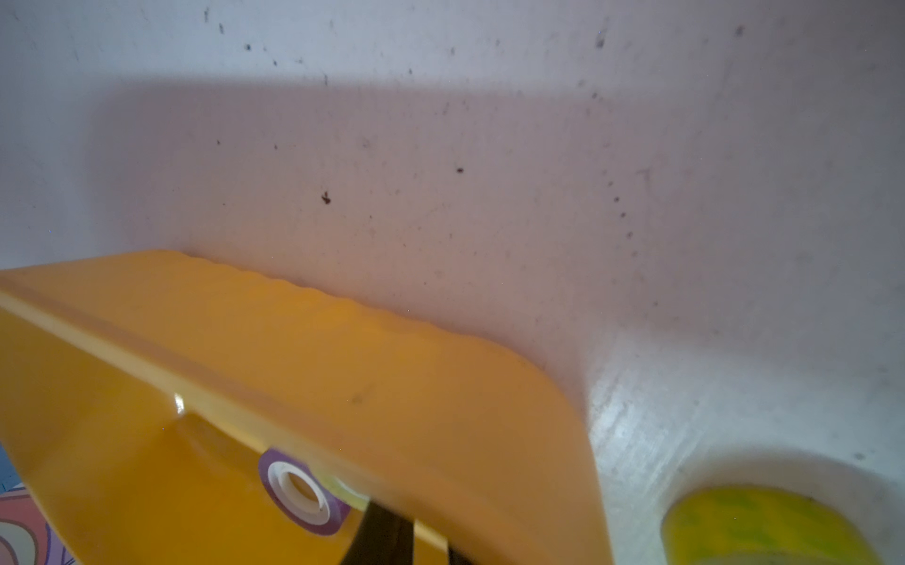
You're looking through the wrist camera. How would you move to aim straight at the purple roll located at (x=318, y=514), in mm? -> Left by 65 millimetres, down by 90 millimetres
So how far away from us is the purple roll located at (x=318, y=514) in this picture, in mm? -> Roughly 167 millimetres
